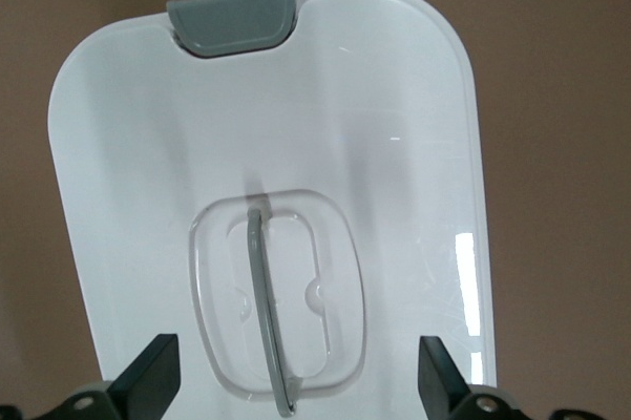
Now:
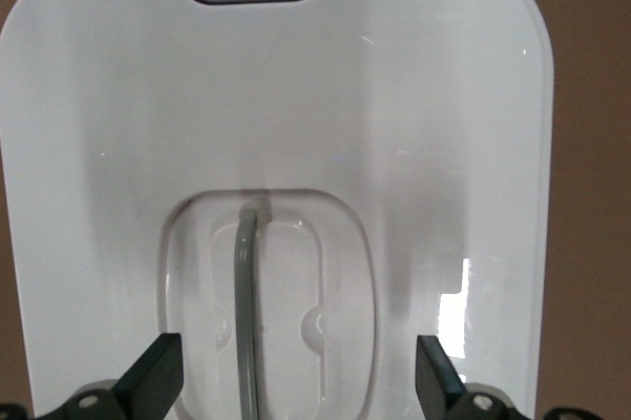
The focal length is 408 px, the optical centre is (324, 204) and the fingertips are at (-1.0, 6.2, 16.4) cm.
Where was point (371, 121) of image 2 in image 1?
[338, 133]
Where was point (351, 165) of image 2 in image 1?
[327, 168]
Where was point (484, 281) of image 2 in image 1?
[439, 244]
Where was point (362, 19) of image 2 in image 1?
[322, 57]
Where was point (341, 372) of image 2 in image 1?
[340, 328]
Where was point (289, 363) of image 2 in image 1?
[299, 325]
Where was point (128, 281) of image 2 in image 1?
[166, 278]
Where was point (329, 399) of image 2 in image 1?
[333, 351]
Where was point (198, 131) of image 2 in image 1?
[207, 155]
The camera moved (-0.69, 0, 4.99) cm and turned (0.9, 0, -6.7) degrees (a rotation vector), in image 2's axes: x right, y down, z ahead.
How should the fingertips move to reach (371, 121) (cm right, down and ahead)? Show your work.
Match in image 1: (338, 133)
Lens distortion: small
Without the rotation = (338, 133) rotated by (-0.9, 0, 6.7) degrees = (346, 142)
Parallax in x = 346 − 371 = -25 px
Pixels from centre = 346 − 324 = 22 px
Depth = (focal length × move right − pixels from centre × move ahead) ÷ parallax = (408 × (-0.69) − 22 × 4.99) ÷ (-25) = (-281.52 − 109.78) ÷ (-25) = -391.3 ÷ (-25) = 15.7 cm
Right of the camera = (x − centre x) × depth ÷ focal length = (371 − 324) × 15.7 ÷ 408 = 1.8 cm
Down from the camera = (y − centre y) × depth ÷ focal length = (121 − 204) × 15.7 ÷ 408 = -3.2 cm
From the fingertips = (right, down, depth) − fingertips = (1.8, -3.2, 15.7) − (-1.0, 6.2, 16.4) = (2.8, -9.4, -0.7) cm
Is that point where the fingertips would close? no
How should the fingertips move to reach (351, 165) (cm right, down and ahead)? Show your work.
Match in image 1: (327, 168)
Lens distortion: small
Without the rotation = (327, 168) rotated by (-0.9, 0, 6.7) degrees = (331, 175)
Parallax in x = 331 − 351 = -20 px
Pixels from centre = 331 − 324 = 7 px
Depth = (focal length × move right − pixels from centre × move ahead) ÷ parallax = (408 × (-0.69) − 7 × 4.99) ÷ (-20) = (-281.52 − 34.93) ÷ (-20) = -316.45 ÷ (-20) = 15.8 cm
Right of the camera = (x − centre x) × depth ÷ focal length = (351 − 324) × 15.8 ÷ 408 = 1.0 cm
Down from the camera = (y − centre y) × depth ÷ focal length = (165 − 204) × 15.8 ÷ 408 = -1.5 cm
From the fingertips = (right, down, depth) − fingertips = (1.0, -1.5, 15.8) − (-1.0, 6.2, 16.4) = (2.0, -7.7, -0.6) cm
Is that point where the fingertips would close? no
